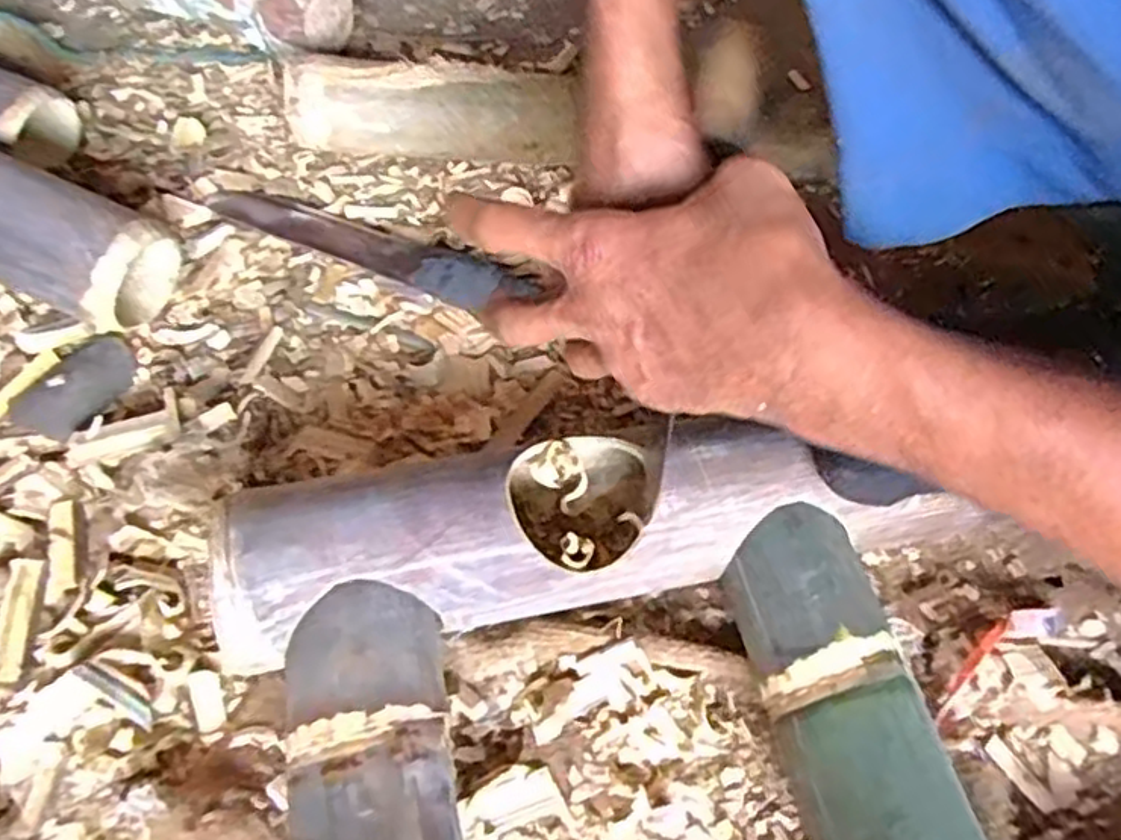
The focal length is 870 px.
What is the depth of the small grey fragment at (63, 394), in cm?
48.7
